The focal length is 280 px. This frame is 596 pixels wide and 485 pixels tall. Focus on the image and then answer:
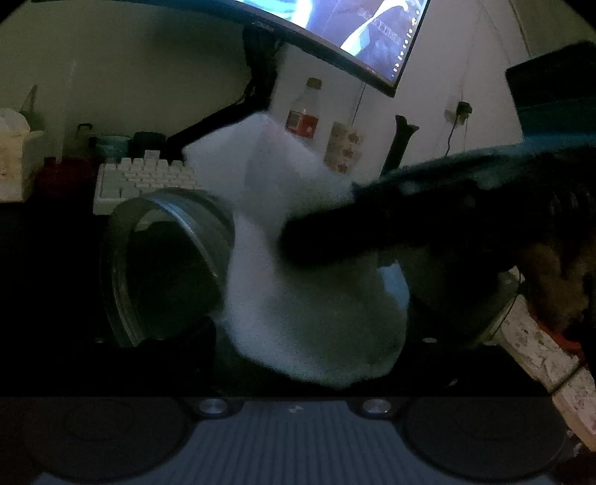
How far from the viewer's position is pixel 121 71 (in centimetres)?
41.0

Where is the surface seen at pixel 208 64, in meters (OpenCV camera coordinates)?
(-0.201, -0.453, 0.517)

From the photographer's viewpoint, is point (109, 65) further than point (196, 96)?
No

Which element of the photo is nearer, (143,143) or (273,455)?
(273,455)

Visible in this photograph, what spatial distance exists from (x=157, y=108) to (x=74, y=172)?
0.319m

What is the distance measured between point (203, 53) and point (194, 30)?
6.9 centimetres

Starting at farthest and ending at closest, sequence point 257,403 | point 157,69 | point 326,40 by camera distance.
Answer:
1. point 157,69
2. point 326,40
3. point 257,403

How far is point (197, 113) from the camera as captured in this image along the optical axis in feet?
1.881

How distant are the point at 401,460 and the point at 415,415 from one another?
0.016 meters

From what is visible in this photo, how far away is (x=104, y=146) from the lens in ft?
1.242

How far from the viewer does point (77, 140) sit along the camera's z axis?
415mm

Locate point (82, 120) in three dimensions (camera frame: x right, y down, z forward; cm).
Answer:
(-45.2, -29.2, 41.3)

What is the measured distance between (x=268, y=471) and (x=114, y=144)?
51.8cm

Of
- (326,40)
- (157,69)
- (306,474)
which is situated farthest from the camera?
(157,69)

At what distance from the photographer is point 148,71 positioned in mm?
448

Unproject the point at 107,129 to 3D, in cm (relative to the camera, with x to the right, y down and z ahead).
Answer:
(-40.8, -27.9, 46.1)

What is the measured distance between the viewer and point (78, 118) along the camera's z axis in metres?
0.404

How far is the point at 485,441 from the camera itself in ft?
0.132

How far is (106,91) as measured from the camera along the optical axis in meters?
0.416

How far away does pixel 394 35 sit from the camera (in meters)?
0.384

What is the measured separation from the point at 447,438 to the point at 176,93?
699 millimetres

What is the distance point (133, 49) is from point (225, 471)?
690 mm

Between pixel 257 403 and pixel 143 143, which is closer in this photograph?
pixel 257 403
